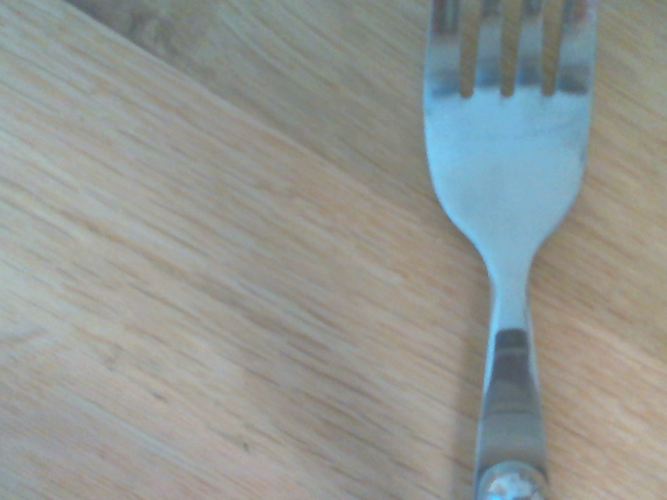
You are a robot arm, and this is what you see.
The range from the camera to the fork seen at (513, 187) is 0.138 m.
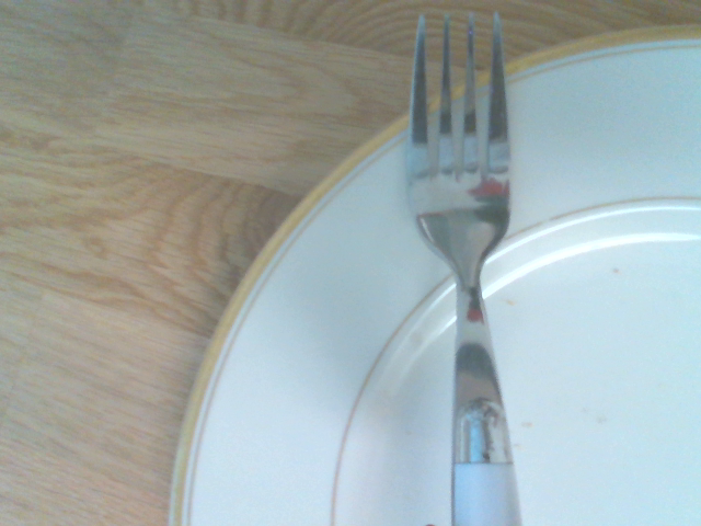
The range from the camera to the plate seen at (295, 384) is 0.181 m.
